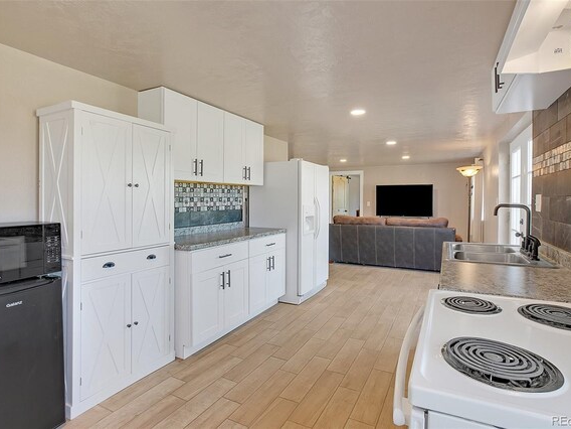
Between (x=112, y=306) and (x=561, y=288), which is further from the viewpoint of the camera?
(x=112, y=306)

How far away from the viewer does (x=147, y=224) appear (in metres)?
2.39

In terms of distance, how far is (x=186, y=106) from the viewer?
2.90 m

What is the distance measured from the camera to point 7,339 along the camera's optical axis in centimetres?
164

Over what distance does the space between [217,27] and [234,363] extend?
231 centimetres

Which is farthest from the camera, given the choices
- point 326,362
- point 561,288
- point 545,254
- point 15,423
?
point 326,362

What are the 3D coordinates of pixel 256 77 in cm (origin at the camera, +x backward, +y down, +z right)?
(-249, -104, -22)

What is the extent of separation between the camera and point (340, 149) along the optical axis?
19.6ft

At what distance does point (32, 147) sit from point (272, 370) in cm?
223

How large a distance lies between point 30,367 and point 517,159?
15.4 feet

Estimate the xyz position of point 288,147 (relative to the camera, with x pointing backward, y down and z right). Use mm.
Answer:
(-5446, -1113, 47)

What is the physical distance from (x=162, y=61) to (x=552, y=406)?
2514 millimetres

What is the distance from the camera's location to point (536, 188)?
2.37 metres

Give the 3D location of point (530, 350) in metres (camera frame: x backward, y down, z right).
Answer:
(-0.81, 0.34, 0.62)

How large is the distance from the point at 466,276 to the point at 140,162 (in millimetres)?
2172

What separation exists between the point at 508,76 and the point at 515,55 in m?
0.54

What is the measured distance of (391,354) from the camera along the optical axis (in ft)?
8.72

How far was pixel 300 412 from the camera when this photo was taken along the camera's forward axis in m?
1.96

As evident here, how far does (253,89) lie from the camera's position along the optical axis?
274 cm

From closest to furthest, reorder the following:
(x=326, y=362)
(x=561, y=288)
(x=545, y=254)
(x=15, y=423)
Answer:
(x=561, y=288)
(x=15, y=423)
(x=545, y=254)
(x=326, y=362)

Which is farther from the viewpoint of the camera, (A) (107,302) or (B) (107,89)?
(B) (107,89)

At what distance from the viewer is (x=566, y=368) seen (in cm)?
71

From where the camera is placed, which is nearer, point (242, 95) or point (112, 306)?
point (112, 306)
